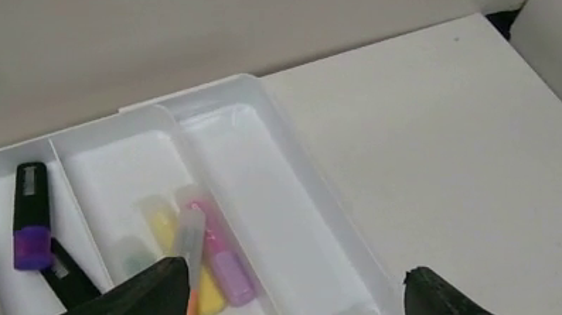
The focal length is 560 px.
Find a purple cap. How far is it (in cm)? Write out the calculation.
Position in the image: (34, 239)
Opposite edges: (32, 226), (32, 270)
Span in the image = 270 - 226 = 44 px
True span ≈ 3.5 cm
Depth = focal length * true span / span in the image = 560 * 3.5 / 44 = 44.5 cm
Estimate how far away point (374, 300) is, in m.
0.49
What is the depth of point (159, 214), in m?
0.48
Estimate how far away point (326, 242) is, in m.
0.51
